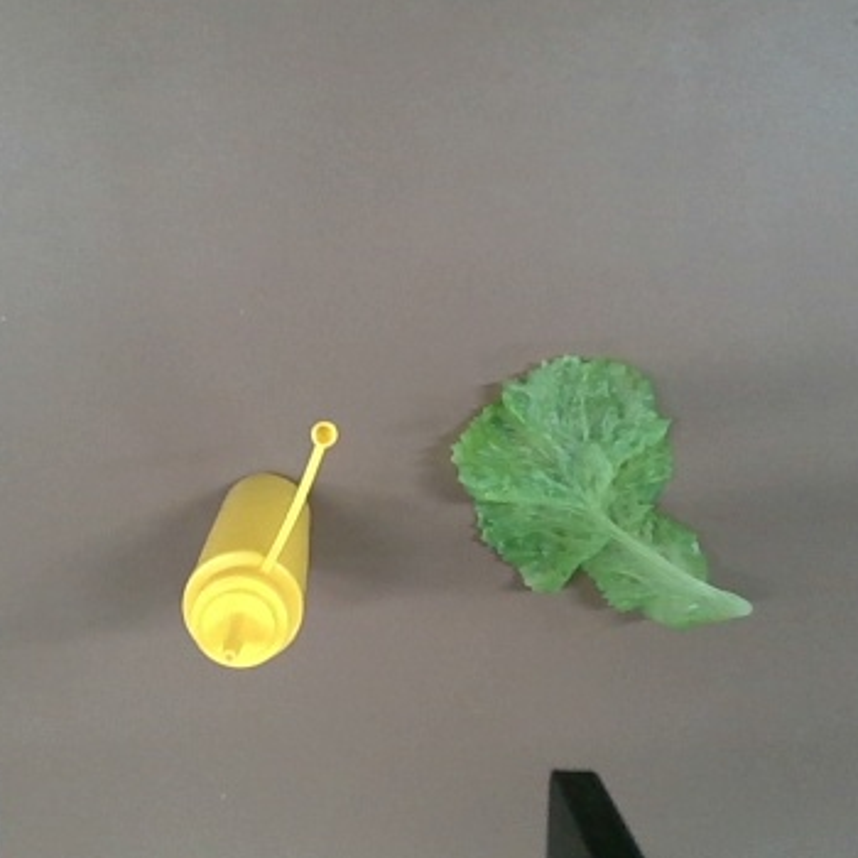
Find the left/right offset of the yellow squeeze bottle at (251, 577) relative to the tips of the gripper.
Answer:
left: 2.2 cm
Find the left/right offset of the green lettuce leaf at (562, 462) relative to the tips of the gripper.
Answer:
right: 12.7 cm
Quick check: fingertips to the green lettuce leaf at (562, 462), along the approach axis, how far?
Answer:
32.7 cm
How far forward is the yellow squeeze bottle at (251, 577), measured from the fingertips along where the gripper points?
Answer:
20.1 cm
